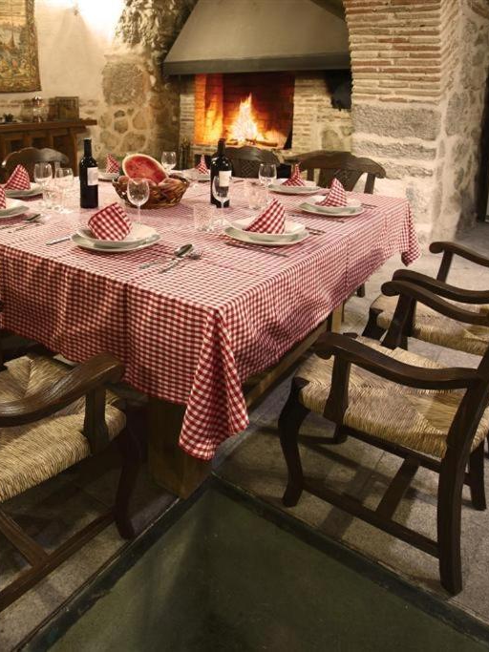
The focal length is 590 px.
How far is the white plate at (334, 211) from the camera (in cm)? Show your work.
Edge pixels: (298, 205), (363, 210)
Physical span across the line of sight ≈ 24.7 cm
Apparent span = √((363 - 298)² + (210 - 205)²) = 65 px
Distance = focal length × physical span / apparent span = 590 × 24.7 / 65 = 224.2 cm
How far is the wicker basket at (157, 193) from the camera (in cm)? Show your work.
Edge pixels: (112, 184), (189, 184)
Physical span across the line of sight ≈ 30.5 cm
Apparent span = 189 - 112 = 77 px
Distance = focal length × physical span / apparent span = 590 × 30.5 / 77 = 233.7 cm
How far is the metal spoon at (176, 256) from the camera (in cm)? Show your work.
Edge pixels: (141, 269), (192, 244)
Physical span across the line of sight ≈ 16.8 cm
Apparent span = √((192 - 141)² + (269 - 244)²) = 57 px
Distance = focal length × physical span / apparent span = 590 × 16.8 / 57 = 173.9 cm
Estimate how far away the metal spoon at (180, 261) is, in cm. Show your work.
Edge pixels: (159, 271), (202, 254)
Physical span across the line of sight ≈ 13.6 cm
Apparent span = √((202 - 159)² + (271 - 254)²) = 46 px
Distance = focal length × physical span / apparent span = 590 × 13.6 / 46 = 174.4 cm
